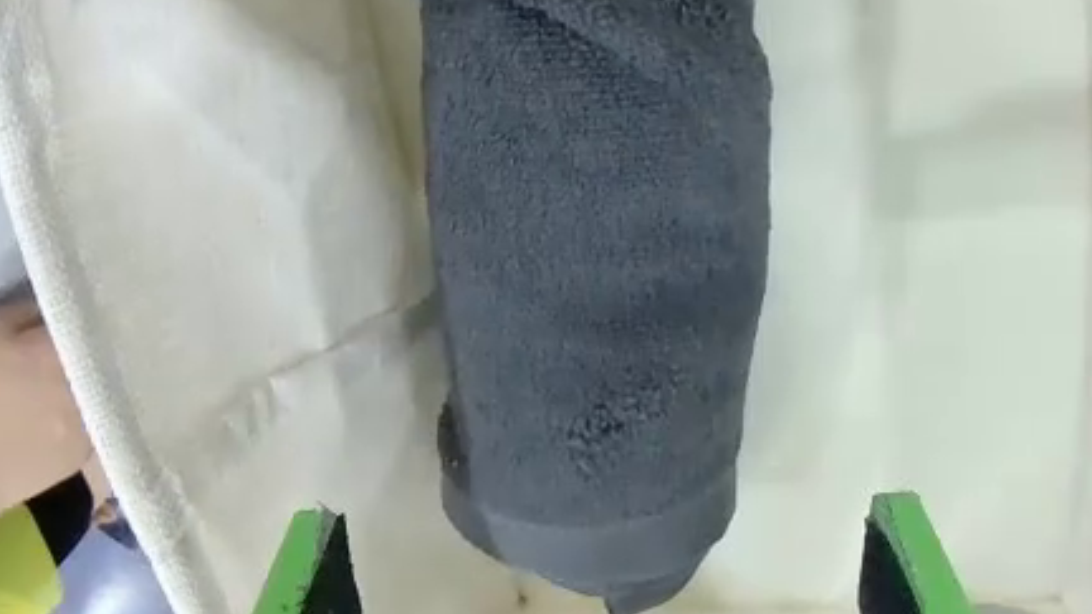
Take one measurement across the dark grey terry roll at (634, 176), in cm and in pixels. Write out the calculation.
True size ≈ 7.4 cm
Endpoints: (429, 191), (767, 167)
Size in the image = √((767 - 429)² + (191 - 167)²) = 339 px
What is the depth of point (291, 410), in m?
0.218
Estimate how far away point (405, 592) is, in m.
0.262
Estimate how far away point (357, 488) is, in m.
0.243
